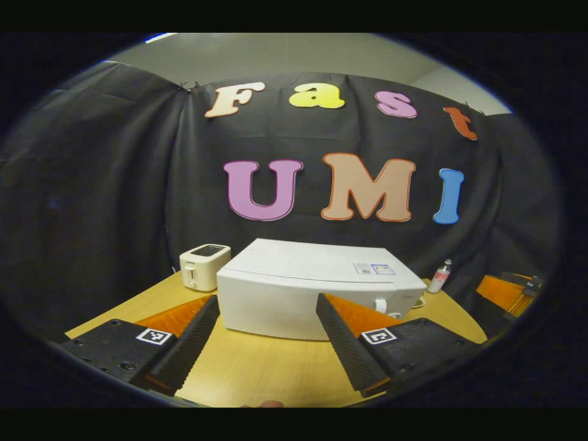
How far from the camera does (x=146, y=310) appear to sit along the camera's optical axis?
38.0cm

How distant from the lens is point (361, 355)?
0.063 metres

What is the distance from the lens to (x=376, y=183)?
2.095 feet

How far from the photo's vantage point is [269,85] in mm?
685

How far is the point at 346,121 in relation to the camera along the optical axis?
2.197 feet

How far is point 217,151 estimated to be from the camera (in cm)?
72.3

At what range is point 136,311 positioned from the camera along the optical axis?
357 mm

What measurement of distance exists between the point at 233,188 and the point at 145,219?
414 mm

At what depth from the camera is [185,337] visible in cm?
7.0

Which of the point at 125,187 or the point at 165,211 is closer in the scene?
the point at 125,187

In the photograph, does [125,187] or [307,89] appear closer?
[125,187]

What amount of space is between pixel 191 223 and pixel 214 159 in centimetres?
32.6

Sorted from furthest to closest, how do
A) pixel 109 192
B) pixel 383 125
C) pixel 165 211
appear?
pixel 165 211 > pixel 383 125 > pixel 109 192

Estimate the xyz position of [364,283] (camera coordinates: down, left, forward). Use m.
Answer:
(0.122, -0.125, 0.311)

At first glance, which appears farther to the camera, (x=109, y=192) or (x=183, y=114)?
(x=183, y=114)

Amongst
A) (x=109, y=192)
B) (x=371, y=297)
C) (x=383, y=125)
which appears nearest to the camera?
(x=371, y=297)

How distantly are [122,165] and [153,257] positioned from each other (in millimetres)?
476

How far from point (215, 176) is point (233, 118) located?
0.308m

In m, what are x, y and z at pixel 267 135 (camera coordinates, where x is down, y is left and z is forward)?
(-0.380, 0.093, 0.698)

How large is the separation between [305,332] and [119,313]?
50.2 centimetres

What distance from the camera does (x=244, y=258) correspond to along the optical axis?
1.346 feet

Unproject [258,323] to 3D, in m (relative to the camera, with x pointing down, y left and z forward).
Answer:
(0.242, 0.067, 0.349)

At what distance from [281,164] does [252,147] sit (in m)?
0.146
